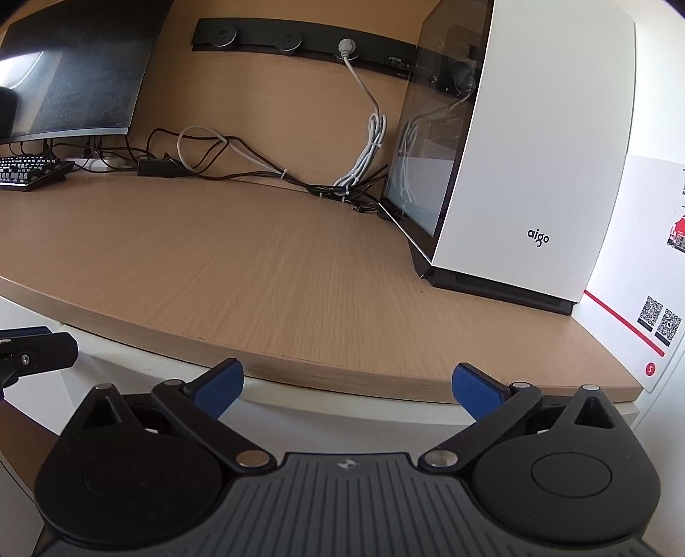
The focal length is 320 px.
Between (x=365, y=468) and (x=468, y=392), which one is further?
(x=468, y=392)

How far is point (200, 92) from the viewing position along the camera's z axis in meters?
0.54

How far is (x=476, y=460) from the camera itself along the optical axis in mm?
54

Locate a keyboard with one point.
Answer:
[30,172]

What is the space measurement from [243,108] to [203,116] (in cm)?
9.4

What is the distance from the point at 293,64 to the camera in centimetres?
53.0

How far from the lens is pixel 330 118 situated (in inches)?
22.72

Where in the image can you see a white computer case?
[534,172]

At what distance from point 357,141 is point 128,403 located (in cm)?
62.9

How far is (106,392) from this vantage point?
6.8 centimetres

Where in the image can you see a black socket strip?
[300, 43]

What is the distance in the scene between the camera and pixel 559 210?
29.1 cm

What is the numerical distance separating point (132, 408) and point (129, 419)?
0.01 metres

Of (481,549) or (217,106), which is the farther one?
(217,106)

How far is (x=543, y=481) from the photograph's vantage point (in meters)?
0.04

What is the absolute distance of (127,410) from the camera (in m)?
0.06

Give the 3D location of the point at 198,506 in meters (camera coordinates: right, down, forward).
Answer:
(-0.024, 0.034, 0.038)

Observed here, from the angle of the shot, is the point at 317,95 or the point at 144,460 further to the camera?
the point at 317,95

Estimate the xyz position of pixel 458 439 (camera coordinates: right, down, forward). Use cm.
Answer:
(2.3, 3.2, 6.1)

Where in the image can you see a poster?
(655, 300)
